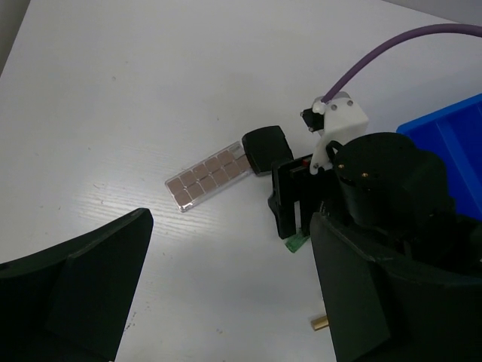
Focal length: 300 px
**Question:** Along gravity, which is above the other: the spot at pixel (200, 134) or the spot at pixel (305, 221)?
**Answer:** The spot at pixel (305, 221)

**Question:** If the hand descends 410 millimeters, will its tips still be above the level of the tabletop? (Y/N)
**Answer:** N

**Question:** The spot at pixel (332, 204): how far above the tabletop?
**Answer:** 157 millimeters

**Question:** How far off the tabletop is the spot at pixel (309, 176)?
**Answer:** 149 millimeters

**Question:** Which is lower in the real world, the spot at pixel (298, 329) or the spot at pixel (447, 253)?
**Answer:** The spot at pixel (298, 329)

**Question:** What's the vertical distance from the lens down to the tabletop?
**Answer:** 434 millimeters

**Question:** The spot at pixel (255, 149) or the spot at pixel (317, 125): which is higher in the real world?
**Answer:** The spot at pixel (317, 125)

